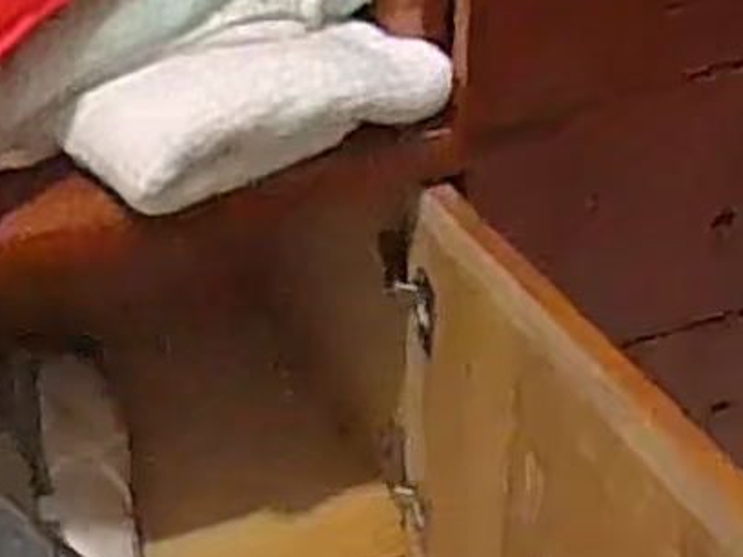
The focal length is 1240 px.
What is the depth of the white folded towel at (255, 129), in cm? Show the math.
Opposite edges: (88, 171), (432, 43)
Actual size ~ 20.7 cm
Apparent size = sqrt((432 - 88)**2 + (171 - 43)**2) = 367 px
Depth = focal length * actual size / apparent size = 1240 * 20.7 / 367 = 69.9 cm
